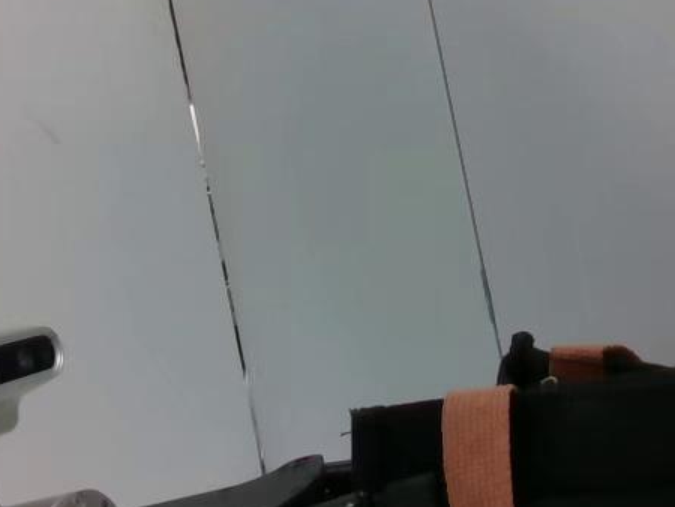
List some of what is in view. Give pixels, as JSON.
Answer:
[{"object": "bag", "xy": [657, 488]}]

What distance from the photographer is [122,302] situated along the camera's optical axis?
980 millimetres

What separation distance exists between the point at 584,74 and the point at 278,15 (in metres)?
0.36

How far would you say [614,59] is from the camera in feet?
2.10

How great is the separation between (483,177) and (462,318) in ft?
0.42

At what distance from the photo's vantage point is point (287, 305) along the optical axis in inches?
38.27

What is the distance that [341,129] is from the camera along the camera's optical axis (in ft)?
2.83

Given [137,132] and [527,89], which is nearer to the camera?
[527,89]

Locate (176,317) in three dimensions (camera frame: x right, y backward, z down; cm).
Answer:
(-17.5, -101.2, 6.9)

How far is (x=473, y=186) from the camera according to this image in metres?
0.76

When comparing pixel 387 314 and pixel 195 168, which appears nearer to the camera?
pixel 387 314

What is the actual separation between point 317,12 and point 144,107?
0.806 feet

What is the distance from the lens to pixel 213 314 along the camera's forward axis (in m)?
1.04

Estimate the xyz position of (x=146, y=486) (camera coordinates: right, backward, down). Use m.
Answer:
(-0.199, -0.986, 0.244)

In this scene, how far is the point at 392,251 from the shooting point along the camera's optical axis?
842 mm

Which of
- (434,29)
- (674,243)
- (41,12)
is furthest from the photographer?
(41,12)

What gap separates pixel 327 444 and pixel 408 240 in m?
0.26

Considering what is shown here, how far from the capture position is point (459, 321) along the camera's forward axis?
2.608 feet
